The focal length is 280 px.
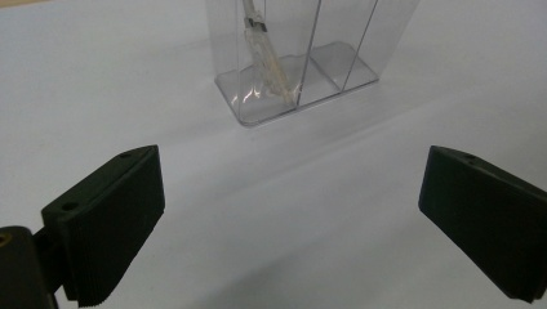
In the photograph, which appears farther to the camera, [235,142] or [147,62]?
[147,62]

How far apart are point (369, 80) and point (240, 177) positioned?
0.135 metres

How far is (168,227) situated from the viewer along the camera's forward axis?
15.3 centimetres

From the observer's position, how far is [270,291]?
139mm

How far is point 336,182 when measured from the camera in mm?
178

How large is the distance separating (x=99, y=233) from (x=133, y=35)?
23.5cm

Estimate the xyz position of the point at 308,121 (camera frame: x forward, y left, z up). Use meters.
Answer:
(0.204, -0.025, 0.024)

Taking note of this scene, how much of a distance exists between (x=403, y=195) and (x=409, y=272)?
4.7cm

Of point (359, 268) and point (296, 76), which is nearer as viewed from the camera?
point (359, 268)

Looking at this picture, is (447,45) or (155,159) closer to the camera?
(155,159)

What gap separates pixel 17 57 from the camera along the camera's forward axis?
0.721 feet

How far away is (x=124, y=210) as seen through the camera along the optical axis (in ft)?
0.236

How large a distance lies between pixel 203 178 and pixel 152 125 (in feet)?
0.184

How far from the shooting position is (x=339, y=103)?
8.52 inches

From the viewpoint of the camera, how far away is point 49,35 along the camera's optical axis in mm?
237

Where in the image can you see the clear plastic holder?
(303, 83)

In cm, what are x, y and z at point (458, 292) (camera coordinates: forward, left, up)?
(14.6, -9.7, -7.3)

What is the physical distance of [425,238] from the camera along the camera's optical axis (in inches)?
6.33
